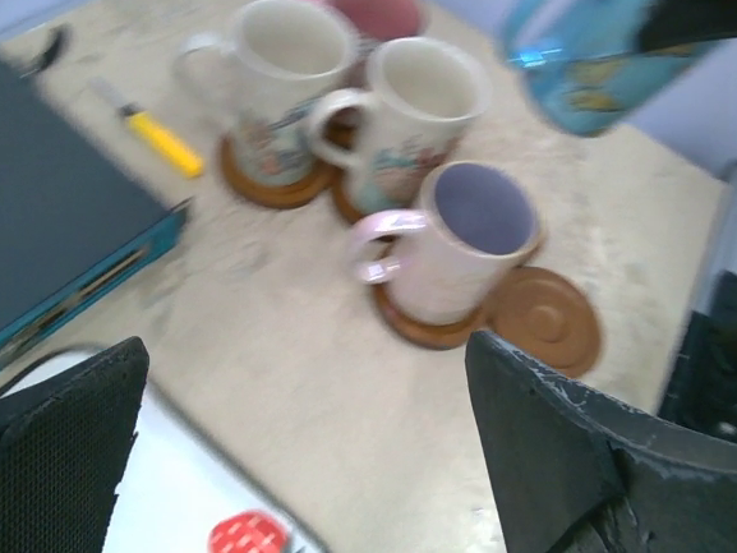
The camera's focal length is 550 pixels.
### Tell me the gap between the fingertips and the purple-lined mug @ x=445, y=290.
27.9 centimeters.

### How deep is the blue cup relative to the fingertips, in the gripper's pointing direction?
22.9 centimeters.

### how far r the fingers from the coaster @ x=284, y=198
36.1 centimeters.

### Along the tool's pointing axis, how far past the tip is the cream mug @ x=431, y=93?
34.0 centimeters.

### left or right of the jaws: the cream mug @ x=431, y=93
Right.

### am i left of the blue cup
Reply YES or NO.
YES.

